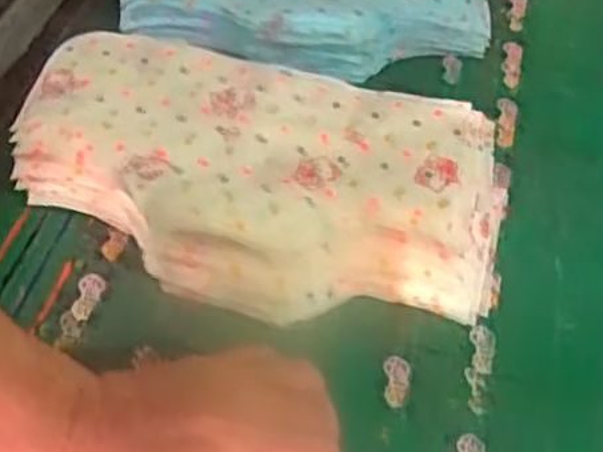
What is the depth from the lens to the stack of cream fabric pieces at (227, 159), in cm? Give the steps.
Opposite edges: (12, 140), (496, 240)
True span across the view ~ 33.6 cm
Span in the image = sqrt((496 - 12)**2 + (240 - 140)**2) = 494 px
Focal length ~ 880 px
Distance from the camera = focal length * true span / span in the image = 880 * 33.6 / 494 = 59.9 cm
